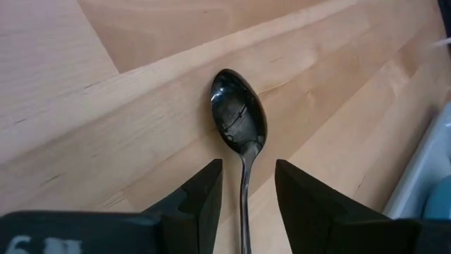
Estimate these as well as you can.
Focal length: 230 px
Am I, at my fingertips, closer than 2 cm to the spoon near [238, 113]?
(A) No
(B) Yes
(A) No
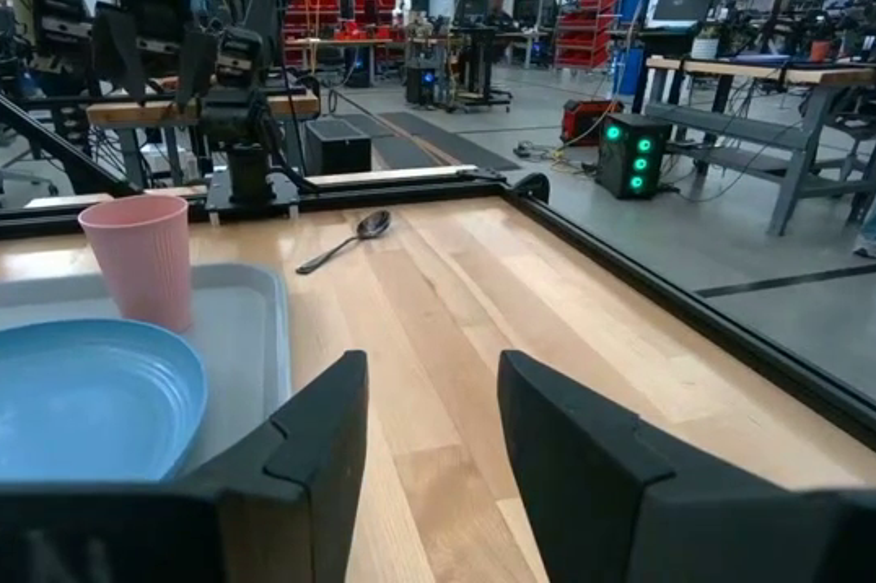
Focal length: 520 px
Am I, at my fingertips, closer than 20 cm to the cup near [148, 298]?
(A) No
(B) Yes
(A) No
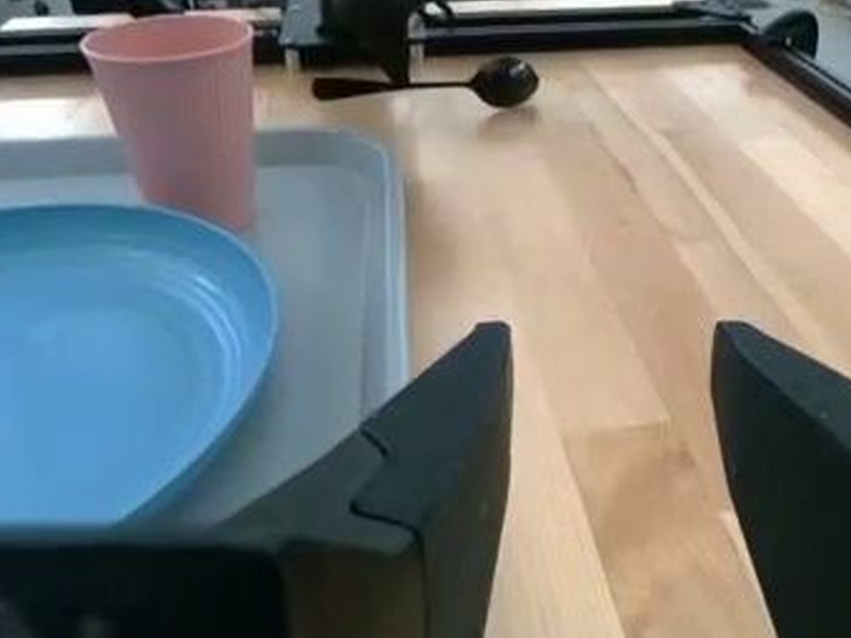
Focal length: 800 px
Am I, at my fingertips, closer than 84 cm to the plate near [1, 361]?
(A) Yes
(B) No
(A) Yes
